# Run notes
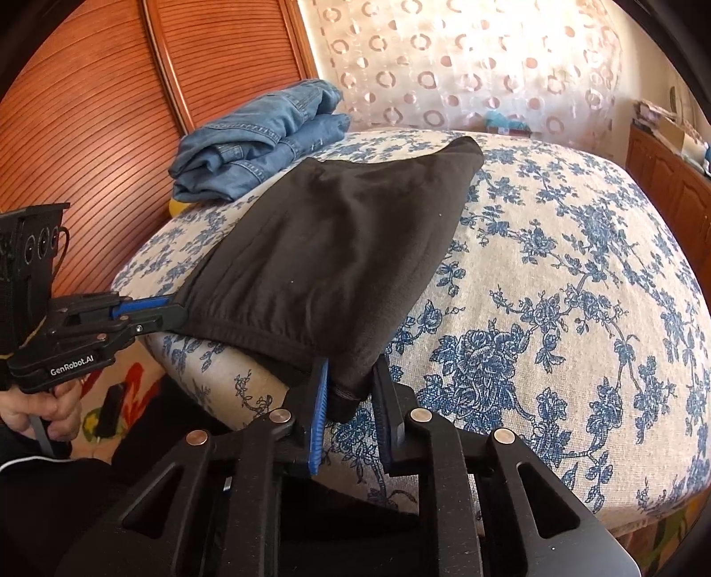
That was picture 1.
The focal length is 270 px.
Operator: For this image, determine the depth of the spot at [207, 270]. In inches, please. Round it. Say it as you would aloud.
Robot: Eight inches
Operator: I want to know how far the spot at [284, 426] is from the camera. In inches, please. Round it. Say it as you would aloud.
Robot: Three inches
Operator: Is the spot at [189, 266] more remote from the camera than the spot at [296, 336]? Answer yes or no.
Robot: Yes
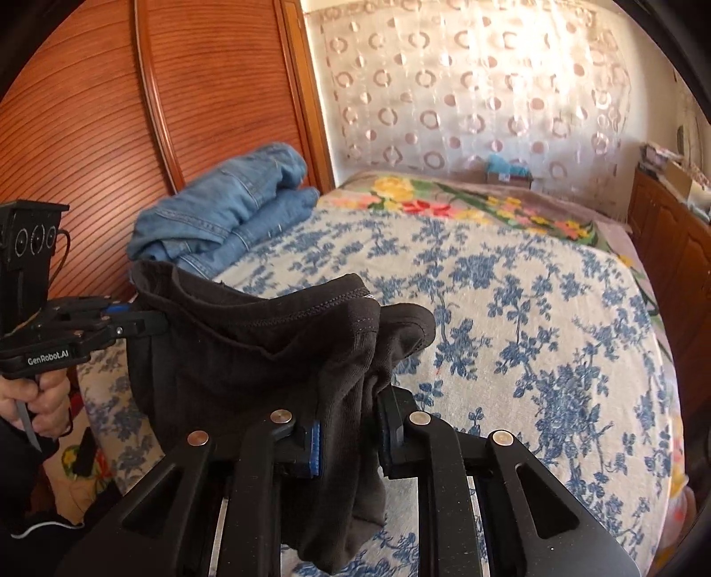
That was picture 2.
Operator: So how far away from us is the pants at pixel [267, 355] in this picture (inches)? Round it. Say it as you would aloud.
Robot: Five inches
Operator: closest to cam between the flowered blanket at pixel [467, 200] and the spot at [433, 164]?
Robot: The flowered blanket at pixel [467, 200]
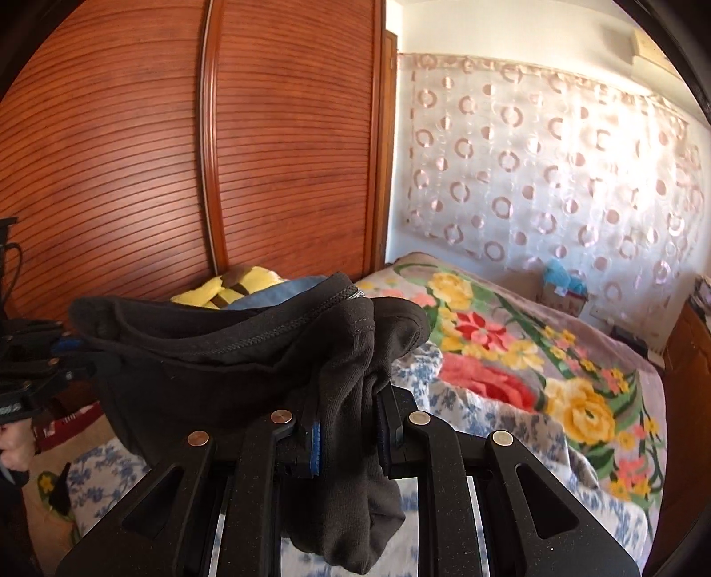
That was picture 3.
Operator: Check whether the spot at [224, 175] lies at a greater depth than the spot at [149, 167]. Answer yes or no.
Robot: Yes
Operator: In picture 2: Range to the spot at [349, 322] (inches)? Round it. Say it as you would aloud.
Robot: Four inches
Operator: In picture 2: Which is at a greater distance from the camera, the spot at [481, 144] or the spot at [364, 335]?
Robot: The spot at [481, 144]
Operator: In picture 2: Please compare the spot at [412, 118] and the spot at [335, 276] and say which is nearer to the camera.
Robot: The spot at [335, 276]
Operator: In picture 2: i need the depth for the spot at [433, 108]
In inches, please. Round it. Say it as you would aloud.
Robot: Sixty inches
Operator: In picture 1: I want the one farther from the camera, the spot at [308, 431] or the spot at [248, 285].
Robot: The spot at [248, 285]
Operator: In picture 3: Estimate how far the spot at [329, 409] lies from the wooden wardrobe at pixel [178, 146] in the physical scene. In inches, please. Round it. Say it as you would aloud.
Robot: Thirty inches
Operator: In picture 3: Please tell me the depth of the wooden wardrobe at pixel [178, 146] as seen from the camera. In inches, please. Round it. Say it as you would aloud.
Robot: Twenty-one inches
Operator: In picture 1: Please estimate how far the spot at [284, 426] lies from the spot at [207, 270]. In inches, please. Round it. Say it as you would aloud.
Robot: Six inches
